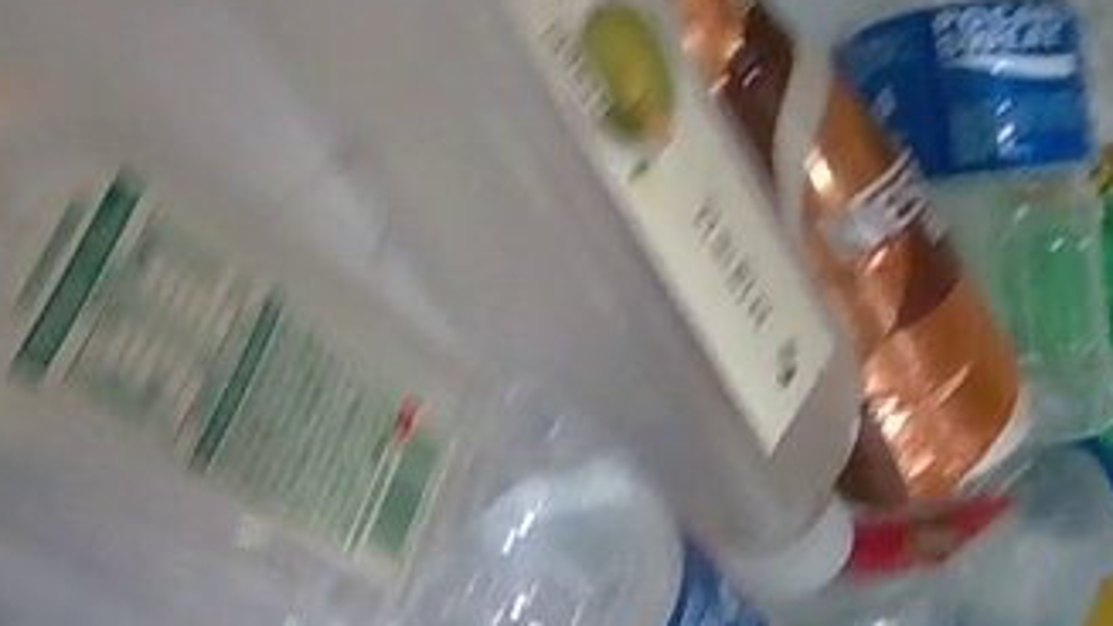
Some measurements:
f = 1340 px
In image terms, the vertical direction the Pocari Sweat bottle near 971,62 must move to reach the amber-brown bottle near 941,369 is down.
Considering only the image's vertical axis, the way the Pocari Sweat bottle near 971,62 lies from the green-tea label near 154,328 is up.
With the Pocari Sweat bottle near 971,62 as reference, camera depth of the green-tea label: closer.
